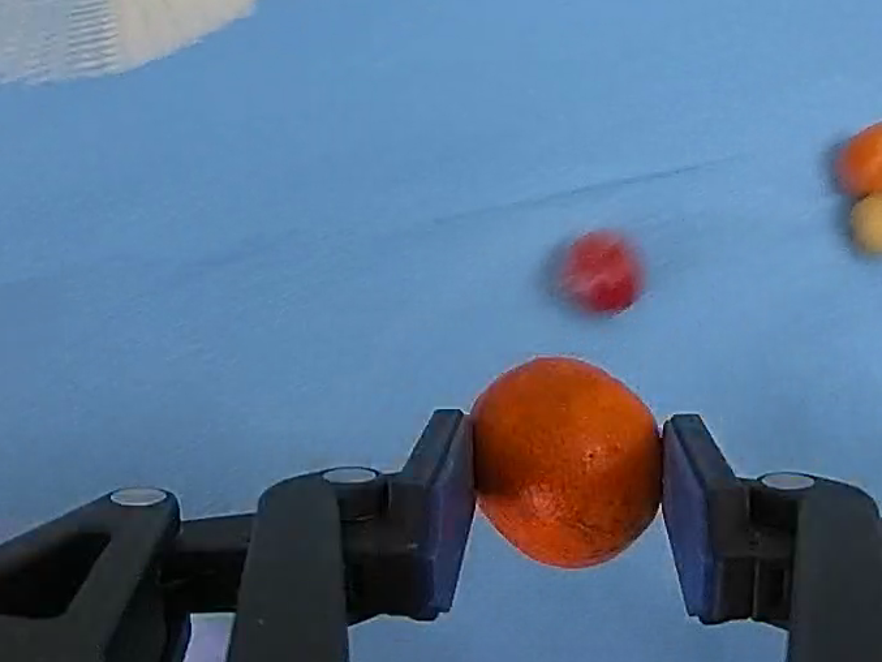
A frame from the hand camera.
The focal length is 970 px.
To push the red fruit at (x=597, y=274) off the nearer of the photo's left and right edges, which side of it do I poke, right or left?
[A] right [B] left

[B]

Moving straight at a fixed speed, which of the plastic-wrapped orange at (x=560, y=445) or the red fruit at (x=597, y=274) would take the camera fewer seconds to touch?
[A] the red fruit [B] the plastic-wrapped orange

[B]

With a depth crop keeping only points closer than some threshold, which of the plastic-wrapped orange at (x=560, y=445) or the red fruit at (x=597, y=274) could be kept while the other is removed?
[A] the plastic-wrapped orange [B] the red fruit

[A]

